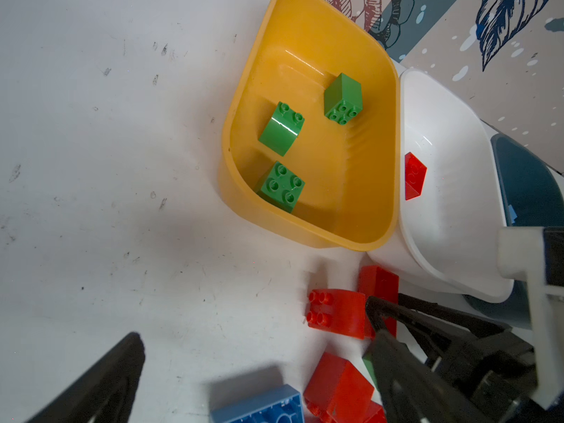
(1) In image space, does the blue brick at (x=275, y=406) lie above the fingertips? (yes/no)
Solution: no
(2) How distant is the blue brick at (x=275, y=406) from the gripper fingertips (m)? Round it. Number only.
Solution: 0.12
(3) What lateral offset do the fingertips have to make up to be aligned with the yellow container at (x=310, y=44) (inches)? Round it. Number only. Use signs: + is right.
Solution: +3
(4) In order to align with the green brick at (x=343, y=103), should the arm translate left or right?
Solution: right
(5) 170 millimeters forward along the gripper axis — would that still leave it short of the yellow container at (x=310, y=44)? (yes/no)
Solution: yes
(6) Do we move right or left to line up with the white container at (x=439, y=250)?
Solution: right
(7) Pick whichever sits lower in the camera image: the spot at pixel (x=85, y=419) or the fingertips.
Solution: the spot at pixel (x=85, y=419)
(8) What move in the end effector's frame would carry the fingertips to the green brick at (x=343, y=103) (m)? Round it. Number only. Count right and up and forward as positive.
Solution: +0.10, +0.06, +0.23
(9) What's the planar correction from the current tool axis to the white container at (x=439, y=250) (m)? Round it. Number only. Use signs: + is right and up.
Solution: +0.24, -0.10
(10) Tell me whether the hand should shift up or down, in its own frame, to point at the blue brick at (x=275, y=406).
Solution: down
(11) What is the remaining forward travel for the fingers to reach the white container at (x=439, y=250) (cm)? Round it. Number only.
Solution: 19
